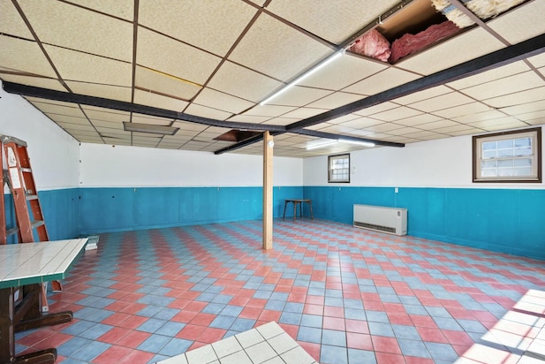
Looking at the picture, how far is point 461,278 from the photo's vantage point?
3505 millimetres

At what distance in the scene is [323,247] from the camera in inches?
207

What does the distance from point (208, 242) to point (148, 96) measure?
3.67 meters

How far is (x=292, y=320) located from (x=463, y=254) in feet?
14.3

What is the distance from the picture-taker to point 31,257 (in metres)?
1.92

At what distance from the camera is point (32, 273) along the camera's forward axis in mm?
1566

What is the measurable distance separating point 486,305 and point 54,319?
4783mm

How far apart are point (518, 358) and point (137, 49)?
414 cm

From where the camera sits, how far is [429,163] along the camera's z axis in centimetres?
615

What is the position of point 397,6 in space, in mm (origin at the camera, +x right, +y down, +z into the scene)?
(811, -1139, 1505)

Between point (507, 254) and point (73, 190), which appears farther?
point (73, 190)

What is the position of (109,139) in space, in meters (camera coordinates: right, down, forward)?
(-4.22, -1.11, 6.16)

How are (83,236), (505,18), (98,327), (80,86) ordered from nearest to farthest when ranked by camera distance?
(505,18) → (98,327) → (80,86) → (83,236)

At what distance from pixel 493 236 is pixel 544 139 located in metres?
2.16

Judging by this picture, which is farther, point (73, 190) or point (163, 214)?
point (163, 214)

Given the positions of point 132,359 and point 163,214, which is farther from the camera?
point 163,214

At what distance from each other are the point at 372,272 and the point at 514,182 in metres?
3.87

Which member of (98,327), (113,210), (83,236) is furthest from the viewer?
(113,210)

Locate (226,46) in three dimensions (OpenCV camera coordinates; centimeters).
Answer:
(-39, -115, 199)

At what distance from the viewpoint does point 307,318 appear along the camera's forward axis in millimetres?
2490

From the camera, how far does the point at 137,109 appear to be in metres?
3.55

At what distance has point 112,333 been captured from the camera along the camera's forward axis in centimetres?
227

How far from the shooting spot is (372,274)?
3.69 m
